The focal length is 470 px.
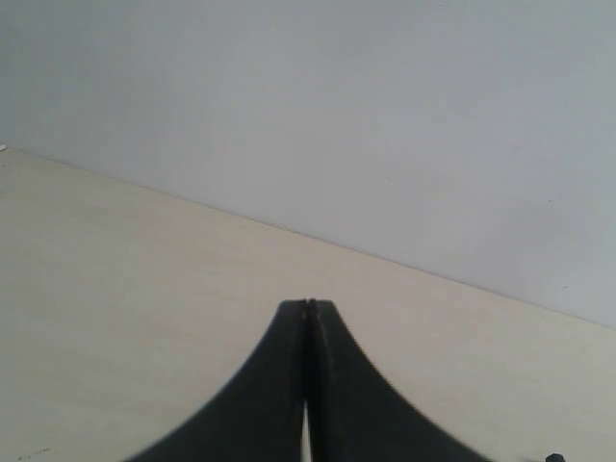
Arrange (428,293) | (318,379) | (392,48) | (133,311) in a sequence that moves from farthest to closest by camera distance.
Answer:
1. (428,293)
2. (392,48)
3. (133,311)
4. (318,379)

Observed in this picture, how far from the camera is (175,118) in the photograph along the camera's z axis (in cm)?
63.1

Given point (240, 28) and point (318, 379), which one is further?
point (240, 28)

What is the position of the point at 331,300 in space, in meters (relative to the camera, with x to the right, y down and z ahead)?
(0.030, 0.107, 0.558)

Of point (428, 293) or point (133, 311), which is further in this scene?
point (428, 293)

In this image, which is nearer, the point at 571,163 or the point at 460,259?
the point at 571,163

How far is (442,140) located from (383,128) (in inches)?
3.06

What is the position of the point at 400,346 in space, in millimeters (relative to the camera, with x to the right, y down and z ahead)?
(103, 148, 515)

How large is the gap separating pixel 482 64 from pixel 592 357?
40.1cm

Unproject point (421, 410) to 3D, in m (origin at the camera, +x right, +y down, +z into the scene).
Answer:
(0.104, 0.183, 0.434)

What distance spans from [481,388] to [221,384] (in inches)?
10.60

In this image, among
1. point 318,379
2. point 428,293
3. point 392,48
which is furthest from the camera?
point 428,293

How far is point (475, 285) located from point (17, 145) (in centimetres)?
68.8

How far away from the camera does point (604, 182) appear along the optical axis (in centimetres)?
62.6

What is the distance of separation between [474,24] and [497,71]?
63 mm

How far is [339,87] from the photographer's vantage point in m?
0.593

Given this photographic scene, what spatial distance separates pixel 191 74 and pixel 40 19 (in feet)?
0.614

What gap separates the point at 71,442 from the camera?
313 mm

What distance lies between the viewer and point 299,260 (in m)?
0.628

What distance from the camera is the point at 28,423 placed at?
315 mm

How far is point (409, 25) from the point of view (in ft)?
1.819

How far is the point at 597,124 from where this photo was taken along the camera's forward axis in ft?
1.942

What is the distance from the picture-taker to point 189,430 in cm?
6.5
